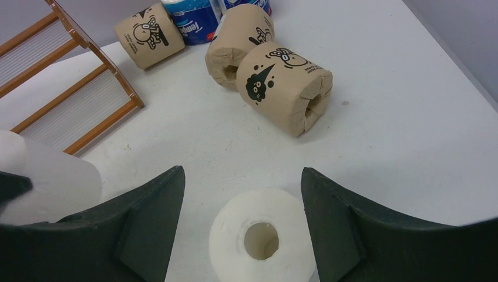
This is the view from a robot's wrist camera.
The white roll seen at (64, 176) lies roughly 24 centimetres from the fingertips.
